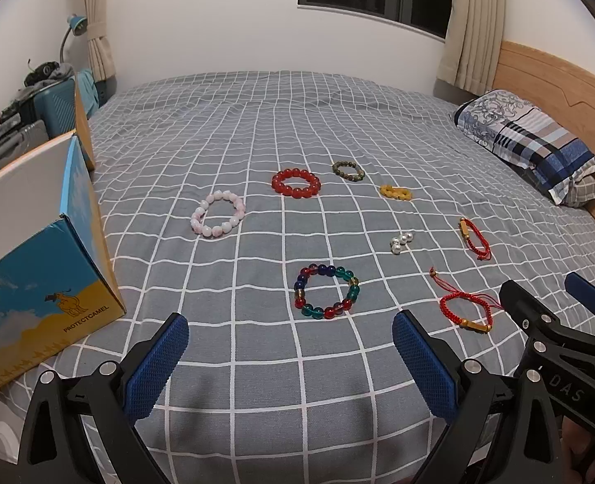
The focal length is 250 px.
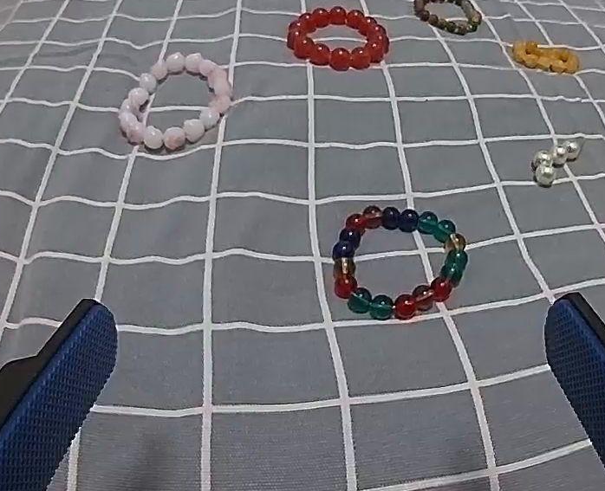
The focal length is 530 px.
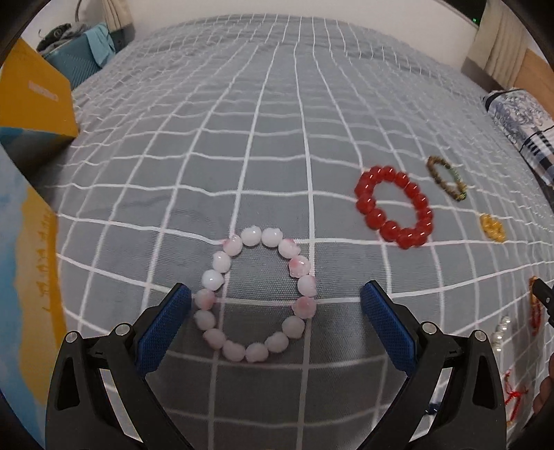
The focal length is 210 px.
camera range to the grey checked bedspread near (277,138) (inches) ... 7.1
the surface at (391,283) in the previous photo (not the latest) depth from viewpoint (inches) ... 9.3
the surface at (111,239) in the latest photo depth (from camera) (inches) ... 4.6
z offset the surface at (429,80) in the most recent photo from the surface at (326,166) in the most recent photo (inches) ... 11.5
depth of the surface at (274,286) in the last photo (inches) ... 4.6
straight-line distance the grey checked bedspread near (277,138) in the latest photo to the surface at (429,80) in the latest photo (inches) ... 29.2
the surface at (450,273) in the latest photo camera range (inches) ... 4.8
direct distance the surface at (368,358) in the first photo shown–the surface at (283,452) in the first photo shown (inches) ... 3.8
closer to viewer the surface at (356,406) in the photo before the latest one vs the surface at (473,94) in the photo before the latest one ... surface at (356,406) in the photo before the latest one
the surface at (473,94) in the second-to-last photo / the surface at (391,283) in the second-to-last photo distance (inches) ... 6.1
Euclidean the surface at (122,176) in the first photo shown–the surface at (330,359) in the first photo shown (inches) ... 17.2
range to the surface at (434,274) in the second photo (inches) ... 9.4
